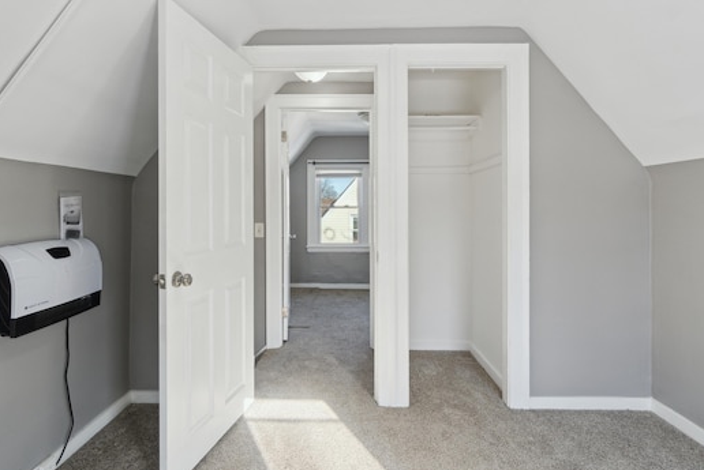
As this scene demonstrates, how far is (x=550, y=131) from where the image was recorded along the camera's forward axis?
2301mm

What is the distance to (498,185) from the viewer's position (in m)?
2.67

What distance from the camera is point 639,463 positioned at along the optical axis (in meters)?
1.89

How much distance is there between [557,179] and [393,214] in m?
0.94

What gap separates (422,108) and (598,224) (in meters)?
1.58

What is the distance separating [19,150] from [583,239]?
2.70 metres

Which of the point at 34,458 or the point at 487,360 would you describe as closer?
the point at 34,458

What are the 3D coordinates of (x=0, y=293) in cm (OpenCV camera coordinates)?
(-125, 21, 144)

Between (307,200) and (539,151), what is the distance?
428 cm

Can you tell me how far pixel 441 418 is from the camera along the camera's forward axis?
2246 mm

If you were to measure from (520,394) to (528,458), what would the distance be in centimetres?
49

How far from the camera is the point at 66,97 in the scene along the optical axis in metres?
1.51

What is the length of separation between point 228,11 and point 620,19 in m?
1.82

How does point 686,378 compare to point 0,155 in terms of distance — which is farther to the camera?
point 686,378

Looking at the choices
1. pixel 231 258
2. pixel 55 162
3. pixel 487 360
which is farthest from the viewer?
pixel 487 360

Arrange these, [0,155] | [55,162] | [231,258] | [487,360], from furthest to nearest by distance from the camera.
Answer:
[487,360] → [231,258] → [55,162] → [0,155]

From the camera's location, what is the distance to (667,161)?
2.13 metres

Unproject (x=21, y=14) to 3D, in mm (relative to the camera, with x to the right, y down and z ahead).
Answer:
(-982, -657, 1164)

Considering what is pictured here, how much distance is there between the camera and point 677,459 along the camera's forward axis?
1.91 m

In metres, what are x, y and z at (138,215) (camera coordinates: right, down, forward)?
(-1.21, -0.11, 2.29)

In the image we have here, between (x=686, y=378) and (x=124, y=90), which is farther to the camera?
(x=686, y=378)

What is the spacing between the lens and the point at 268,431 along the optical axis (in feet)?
6.93

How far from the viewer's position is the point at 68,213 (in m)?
1.80
